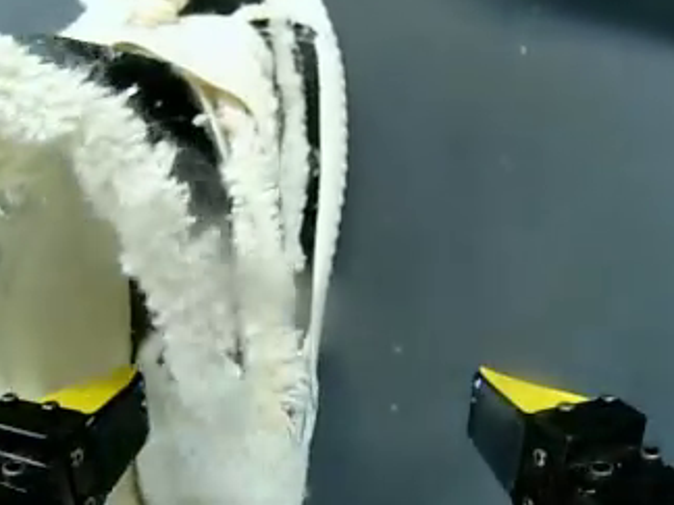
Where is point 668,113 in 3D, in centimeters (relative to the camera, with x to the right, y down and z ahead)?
(19.1, -7.5, 19.0)

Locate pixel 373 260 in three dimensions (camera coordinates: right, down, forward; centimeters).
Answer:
(1.4, 0.3, 17.1)

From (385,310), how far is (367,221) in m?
0.036

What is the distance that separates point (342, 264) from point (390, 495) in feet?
0.344

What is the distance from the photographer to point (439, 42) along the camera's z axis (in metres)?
0.175

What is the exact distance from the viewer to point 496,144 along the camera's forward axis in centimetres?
17.7

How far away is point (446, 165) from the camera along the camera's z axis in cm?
17.5

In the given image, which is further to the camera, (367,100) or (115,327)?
(367,100)

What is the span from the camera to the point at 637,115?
18.7 cm

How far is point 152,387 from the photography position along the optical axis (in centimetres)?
15.1

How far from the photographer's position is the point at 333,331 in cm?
17.0

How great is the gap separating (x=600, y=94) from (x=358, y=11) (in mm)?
127

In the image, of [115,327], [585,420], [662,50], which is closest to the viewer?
[585,420]

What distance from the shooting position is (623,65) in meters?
0.186

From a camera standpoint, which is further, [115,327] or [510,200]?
[510,200]

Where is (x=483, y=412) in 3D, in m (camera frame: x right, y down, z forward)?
(0.039, 0.042, 0.106)

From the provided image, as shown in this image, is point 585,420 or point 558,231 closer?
point 585,420

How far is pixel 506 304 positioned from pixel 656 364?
11.0 cm

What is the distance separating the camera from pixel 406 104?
6.80 inches

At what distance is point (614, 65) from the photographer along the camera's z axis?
186mm

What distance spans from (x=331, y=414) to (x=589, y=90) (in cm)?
19.3

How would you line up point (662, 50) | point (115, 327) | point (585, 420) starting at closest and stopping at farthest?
point (585, 420), point (115, 327), point (662, 50)

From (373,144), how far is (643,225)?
148mm
